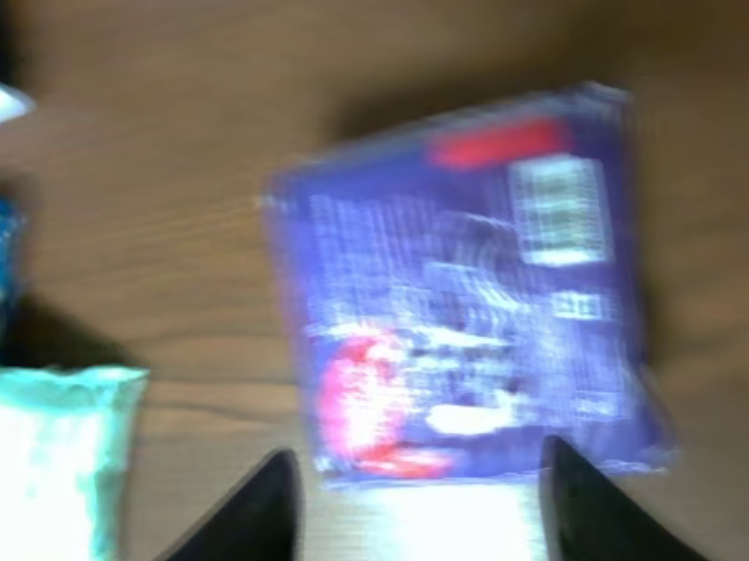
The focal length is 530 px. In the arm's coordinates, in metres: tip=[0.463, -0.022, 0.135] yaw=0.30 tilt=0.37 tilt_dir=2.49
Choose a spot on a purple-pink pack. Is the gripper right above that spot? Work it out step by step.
Purple-pink pack: at (453, 226)
Where the gripper would land: (463, 367)
Error right in the image ≈ -0.005 m
Error up in the image ≈ 0.045 m
Image right, in the arm's axes = (cos(yaw), sin(yaw)) = (cos(0.30), sin(0.30)) = (0.955, 0.296)
Image up, in the arm's axes = (-sin(yaw), cos(yaw)) = (-0.296, 0.955)
Move = error right × image right + error up × image up = -0.005 × (0.955, 0.296) + 0.045 × (-0.296, 0.955) = (-0.018, 0.041) m
Target = tip + move = (0.463, -0.022) + (-0.018, 0.041) = (0.445, 0.019) m
Distance to move = √((-0.018)² + 0.041²) = 0.045 m
Lined up (within 0.02 m)? 0.045 ≥ 0.02, so no
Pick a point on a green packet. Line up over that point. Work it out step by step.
Green packet: at (31, 457)
Where the gripper would land: (463, 367)
Error right in the image ≈ -0.222 m
Error up in the image ≈ -0.073 m
Image right, in the arm's axes = (cos(yaw), sin(yaw)) = (cos(0.30), sin(0.30)) = (0.955, 0.296)
Image up, in the arm's axes = (-sin(yaw), cos(yaw)) = (-0.296, 0.955)
Move = error right × image right + error up × image up = -0.222 × (0.955, 0.296) + (-0.073) × (-0.296, 0.955) = (-0.190, -0.135) m
Target = tip + move = (0.463, -0.022) + (-0.190, -0.135) = (0.273, -0.157) m
Distance to move = √((-0.190)² + (-0.135)²) = 0.233 m
Lined up before moving (within 0.02 m)? 0.233 ≥ 0.02, so no
